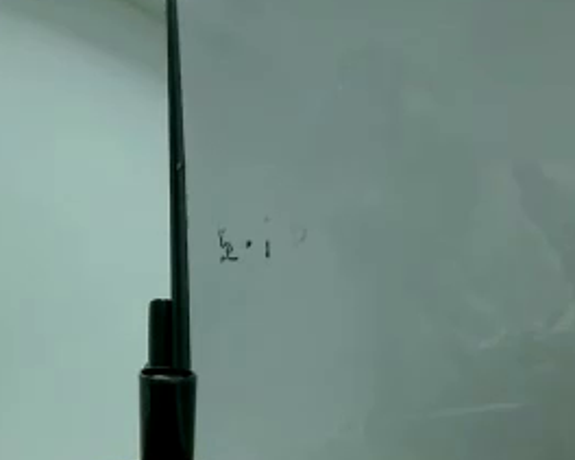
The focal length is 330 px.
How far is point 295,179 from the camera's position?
0.21 meters

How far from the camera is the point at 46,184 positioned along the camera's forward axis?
0.97 metres

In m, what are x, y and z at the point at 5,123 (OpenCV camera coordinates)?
(-0.953, -0.445, 0.886)

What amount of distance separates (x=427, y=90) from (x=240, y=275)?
151 mm

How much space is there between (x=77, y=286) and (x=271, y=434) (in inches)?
41.62

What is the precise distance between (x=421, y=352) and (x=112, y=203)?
52.22 inches

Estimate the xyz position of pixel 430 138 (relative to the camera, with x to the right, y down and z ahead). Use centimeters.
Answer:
(6.9, -4.4, 16.5)

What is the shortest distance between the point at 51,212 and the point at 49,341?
1.525 feet

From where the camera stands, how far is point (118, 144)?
1.36 meters

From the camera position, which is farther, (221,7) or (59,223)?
(59,223)

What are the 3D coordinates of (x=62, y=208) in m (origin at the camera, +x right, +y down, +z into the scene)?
(-0.790, -0.111, 1.001)

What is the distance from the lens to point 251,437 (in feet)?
0.58

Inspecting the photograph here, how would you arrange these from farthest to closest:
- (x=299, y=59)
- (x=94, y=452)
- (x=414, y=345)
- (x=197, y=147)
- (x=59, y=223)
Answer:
(x=59, y=223)
(x=94, y=452)
(x=197, y=147)
(x=299, y=59)
(x=414, y=345)

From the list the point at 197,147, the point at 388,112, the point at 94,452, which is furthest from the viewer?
the point at 94,452

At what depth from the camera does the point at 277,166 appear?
0.730 feet

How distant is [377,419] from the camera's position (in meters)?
0.14

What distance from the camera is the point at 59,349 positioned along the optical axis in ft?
2.68

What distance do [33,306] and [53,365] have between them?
206 mm

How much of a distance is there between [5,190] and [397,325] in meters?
1.18

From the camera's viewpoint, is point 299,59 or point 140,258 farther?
point 140,258

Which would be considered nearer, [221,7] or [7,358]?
[221,7]

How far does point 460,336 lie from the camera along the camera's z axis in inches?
5.28

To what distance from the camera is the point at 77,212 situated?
3.461 feet
